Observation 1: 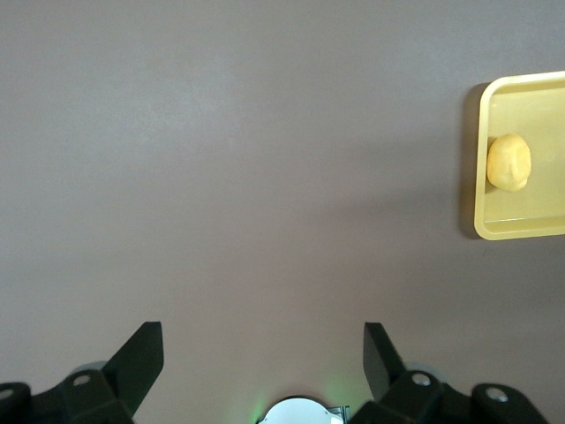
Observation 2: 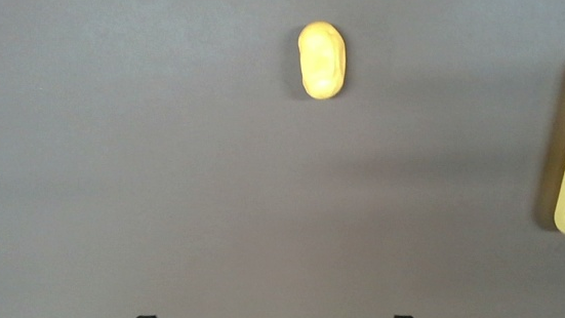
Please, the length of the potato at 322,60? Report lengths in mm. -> 88
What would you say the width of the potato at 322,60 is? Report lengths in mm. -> 55
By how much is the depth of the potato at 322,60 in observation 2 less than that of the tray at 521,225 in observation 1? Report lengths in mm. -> 120
